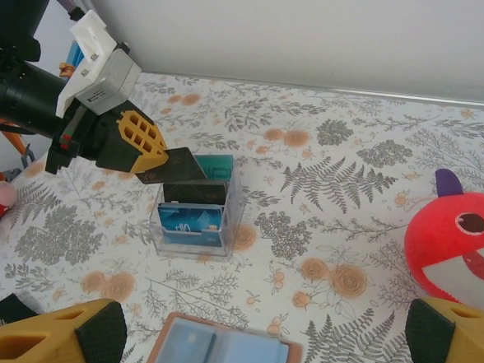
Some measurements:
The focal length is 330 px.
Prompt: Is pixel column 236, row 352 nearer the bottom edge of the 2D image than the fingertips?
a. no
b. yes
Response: b.

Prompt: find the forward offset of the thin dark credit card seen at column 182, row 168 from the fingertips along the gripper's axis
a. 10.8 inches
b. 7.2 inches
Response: a.

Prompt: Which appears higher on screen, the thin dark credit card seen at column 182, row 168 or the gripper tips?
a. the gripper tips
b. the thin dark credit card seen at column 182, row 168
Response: b.

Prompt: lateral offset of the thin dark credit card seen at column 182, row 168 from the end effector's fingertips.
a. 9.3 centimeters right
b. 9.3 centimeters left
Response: b.

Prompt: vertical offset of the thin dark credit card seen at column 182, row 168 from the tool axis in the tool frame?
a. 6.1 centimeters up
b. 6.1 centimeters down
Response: b.

